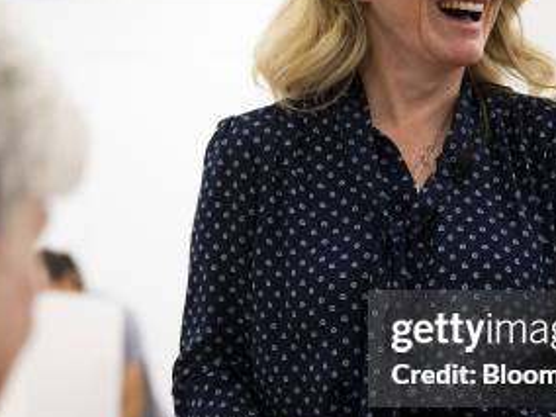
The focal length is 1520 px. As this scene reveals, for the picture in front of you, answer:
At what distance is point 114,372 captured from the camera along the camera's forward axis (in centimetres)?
429

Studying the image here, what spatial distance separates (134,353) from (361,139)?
8.07 ft

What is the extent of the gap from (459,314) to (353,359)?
17 centimetres

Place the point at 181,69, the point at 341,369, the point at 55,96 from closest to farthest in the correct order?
the point at 55,96
the point at 341,369
the point at 181,69

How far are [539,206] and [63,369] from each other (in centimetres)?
257

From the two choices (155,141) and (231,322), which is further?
(155,141)

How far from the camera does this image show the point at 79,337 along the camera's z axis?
14.0 ft

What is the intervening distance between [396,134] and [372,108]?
5 cm

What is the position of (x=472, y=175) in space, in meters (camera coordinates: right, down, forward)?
(0.24, -0.04, 1.91)

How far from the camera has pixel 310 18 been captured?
6.66ft

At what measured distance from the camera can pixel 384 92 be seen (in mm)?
2022

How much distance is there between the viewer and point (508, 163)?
191cm

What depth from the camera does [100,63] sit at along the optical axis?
434cm

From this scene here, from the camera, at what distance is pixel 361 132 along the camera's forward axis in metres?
1.97

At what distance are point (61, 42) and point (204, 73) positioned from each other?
0.43m

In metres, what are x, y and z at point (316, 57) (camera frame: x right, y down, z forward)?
(0.05, -0.20, 2.01)

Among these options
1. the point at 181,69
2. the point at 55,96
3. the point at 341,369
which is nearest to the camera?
the point at 55,96

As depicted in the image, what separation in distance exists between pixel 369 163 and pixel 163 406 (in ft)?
8.15

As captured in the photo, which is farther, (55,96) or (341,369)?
(341,369)

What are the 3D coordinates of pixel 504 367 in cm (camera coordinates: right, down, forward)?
(29, 21, 198)

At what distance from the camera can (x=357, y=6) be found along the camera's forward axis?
2.05 m

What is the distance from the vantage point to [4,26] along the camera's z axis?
35.4 inches

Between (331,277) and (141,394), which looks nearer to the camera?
(331,277)
